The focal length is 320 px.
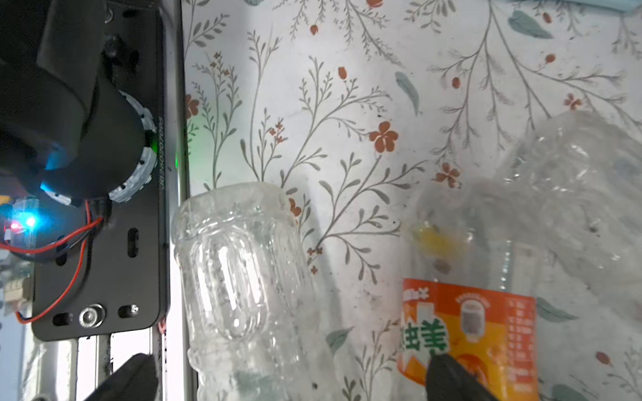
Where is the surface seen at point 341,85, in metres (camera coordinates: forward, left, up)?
(0.216, -0.013, 0.073)

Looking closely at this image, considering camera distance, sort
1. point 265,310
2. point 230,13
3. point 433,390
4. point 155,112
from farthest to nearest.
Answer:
point 230,13, point 155,112, point 265,310, point 433,390

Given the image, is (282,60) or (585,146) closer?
(585,146)

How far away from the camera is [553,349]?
19.9 cm

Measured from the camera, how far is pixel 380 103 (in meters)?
0.216

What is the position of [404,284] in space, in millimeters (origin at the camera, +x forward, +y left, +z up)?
(166, -41, -39)

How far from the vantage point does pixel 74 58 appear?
3.52 inches

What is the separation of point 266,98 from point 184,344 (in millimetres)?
149

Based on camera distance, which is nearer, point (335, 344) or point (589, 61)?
point (335, 344)

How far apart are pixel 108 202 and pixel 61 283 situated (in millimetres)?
48

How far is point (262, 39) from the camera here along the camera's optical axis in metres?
0.216

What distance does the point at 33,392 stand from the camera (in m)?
0.162

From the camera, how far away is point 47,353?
0.166 m

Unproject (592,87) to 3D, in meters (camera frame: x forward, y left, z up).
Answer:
(0.235, -0.185, 0.074)

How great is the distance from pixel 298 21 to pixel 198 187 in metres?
0.130

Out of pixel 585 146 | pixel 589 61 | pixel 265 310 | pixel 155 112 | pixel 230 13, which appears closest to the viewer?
pixel 265 310

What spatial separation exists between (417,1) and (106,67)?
0.218 m

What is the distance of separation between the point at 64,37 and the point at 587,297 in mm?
281

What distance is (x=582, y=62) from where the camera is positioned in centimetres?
23.8

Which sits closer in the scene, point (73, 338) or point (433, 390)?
point (433, 390)

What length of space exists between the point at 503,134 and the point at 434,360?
17.3cm

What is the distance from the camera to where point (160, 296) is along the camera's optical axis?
0.176 metres

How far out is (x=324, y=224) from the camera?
0.197 metres
